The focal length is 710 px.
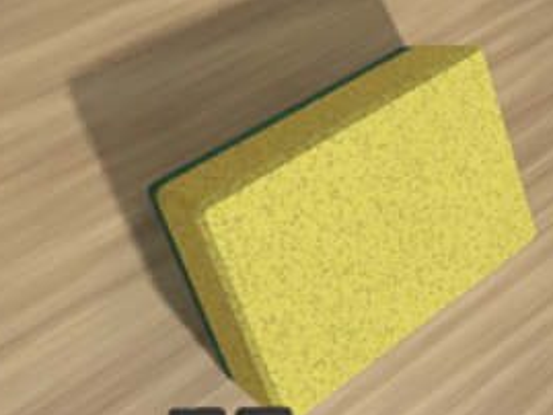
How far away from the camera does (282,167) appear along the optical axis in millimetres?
184

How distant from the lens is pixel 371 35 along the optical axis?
0.234 meters

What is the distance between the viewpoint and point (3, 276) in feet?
0.607

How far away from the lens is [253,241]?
18.4 cm

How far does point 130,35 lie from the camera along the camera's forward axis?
190 millimetres

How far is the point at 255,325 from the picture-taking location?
0.189 metres
